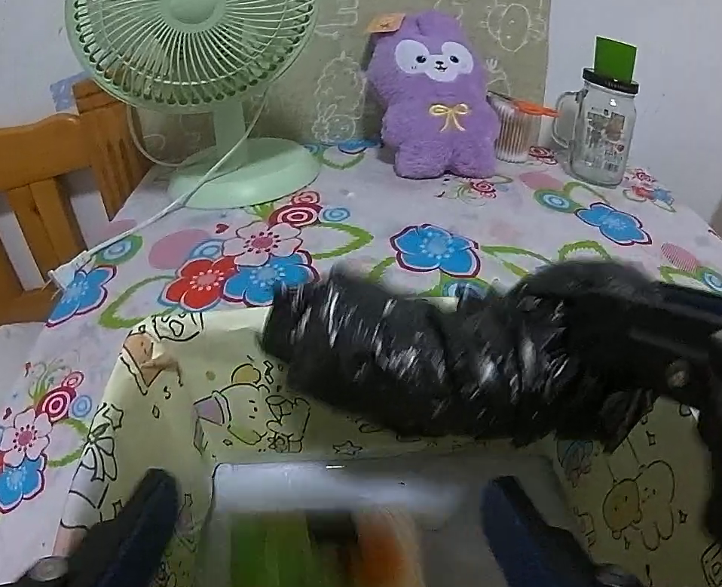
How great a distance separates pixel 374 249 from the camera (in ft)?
1.293

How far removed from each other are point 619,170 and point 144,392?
0.589 metres

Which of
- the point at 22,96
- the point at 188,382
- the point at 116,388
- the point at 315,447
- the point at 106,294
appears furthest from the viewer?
the point at 22,96

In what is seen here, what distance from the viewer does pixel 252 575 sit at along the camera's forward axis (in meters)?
0.148

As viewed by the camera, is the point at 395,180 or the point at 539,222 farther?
the point at 395,180

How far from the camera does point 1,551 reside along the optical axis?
0.164 m

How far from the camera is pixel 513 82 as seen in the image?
1.958 ft

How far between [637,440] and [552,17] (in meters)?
0.617

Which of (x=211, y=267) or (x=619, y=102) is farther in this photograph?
(x=619, y=102)

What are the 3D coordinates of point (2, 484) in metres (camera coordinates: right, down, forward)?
(-0.215, 0.108, 0.199)

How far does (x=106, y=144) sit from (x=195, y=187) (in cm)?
19.6

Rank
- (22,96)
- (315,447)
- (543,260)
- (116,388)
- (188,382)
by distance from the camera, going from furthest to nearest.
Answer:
(22,96), (543,260), (315,447), (188,382), (116,388)

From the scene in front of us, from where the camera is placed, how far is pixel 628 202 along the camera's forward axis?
0.503 metres

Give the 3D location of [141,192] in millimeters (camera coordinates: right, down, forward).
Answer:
(-263, -129, 511)

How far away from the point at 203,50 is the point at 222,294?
20.8 centimetres

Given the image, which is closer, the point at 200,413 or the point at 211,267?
the point at 200,413

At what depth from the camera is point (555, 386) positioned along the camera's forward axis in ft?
0.369

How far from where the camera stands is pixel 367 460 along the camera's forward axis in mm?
214

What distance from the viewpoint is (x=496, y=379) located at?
11.5cm

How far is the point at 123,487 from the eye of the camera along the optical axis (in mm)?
122

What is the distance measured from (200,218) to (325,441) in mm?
324

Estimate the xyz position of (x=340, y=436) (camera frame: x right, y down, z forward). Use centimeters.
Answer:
(-0.9, 6.3, 19.7)

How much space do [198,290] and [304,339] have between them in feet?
0.829
